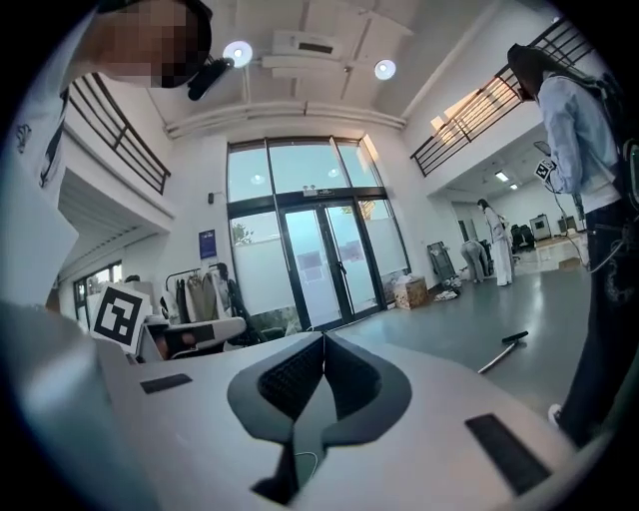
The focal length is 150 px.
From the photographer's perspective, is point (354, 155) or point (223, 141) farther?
point (354, 155)

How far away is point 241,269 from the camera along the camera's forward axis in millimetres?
2334

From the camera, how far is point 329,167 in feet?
10.406

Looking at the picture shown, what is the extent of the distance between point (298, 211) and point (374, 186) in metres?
2.084

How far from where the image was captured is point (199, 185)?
209.3 centimetres

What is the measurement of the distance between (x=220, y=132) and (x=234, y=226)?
7.457ft

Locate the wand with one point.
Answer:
[498,357]

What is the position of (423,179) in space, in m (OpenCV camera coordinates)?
(2.667, -2.091, 3.356)

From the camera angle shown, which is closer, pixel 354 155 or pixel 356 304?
pixel 356 304

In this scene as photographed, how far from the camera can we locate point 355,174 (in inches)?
132.74

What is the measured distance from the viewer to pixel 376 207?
331.6 cm

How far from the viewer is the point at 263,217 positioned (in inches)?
101.44

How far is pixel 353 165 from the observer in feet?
11.245

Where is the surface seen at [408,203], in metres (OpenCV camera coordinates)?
(2.008, -1.282, 3.205)

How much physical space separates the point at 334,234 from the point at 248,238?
1.598 m

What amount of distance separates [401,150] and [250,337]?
554.3 cm

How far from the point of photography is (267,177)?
2719 millimetres

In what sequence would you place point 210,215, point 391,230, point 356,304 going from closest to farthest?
point 210,215 → point 356,304 → point 391,230
